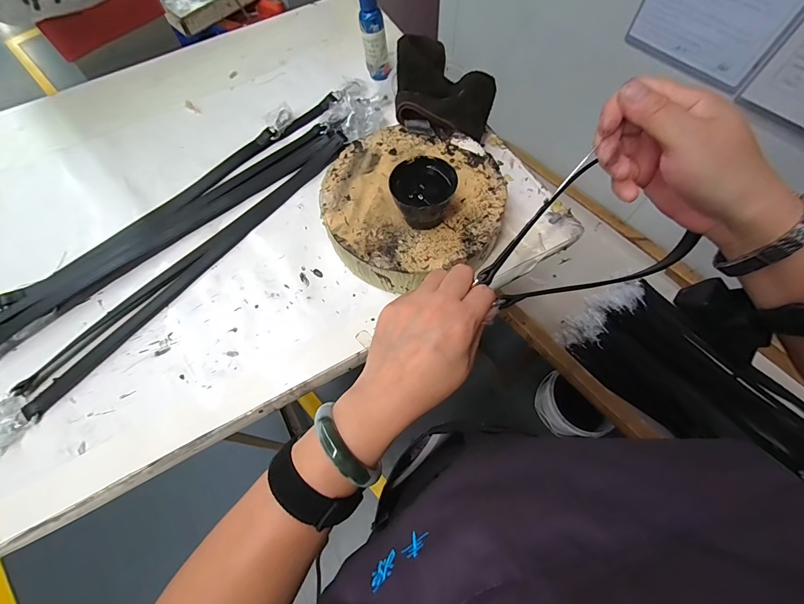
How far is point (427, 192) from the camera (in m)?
0.343
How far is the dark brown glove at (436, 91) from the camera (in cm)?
44.9
